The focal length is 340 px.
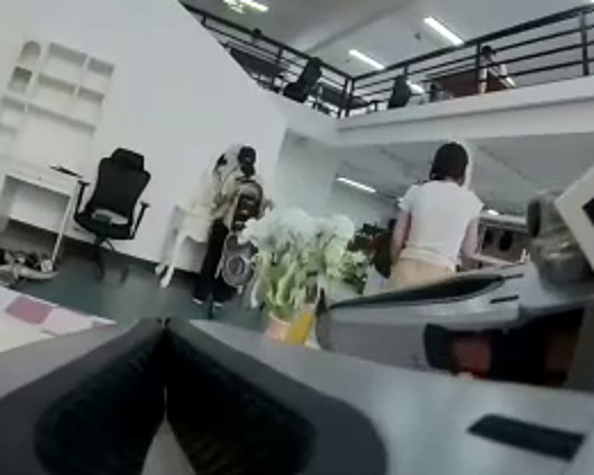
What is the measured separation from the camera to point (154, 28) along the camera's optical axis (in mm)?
2988

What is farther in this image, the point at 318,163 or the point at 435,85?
the point at 318,163

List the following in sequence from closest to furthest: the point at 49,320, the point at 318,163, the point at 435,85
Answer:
the point at 49,320 → the point at 435,85 → the point at 318,163

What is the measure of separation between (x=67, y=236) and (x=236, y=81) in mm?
2568

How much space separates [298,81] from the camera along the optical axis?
569.7 cm

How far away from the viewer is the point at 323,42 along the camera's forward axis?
683.8 cm

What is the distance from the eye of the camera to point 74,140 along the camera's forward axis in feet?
9.136

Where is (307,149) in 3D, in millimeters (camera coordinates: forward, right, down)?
(6355, 230, -1566)

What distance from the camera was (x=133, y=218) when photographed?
3.059 metres

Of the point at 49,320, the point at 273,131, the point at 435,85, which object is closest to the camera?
the point at 49,320

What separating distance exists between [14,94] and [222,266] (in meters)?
2.693

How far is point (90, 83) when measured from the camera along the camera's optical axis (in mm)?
2719

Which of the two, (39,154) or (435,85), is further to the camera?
(435,85)

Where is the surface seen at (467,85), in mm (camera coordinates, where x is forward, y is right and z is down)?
(4819, 2552, -1990)

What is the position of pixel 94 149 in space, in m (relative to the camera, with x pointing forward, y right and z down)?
(2.922, -1.949, -0.821)

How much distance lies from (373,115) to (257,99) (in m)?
2.129

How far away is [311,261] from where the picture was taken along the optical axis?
1.854 ft

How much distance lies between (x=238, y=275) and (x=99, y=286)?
1.386 metres

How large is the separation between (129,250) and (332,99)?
4.520 m

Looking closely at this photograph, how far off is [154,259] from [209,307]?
0.852 m

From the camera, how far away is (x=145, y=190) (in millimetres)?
3274

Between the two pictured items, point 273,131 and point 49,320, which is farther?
point 273,131

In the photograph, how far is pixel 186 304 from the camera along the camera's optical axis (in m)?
3.055
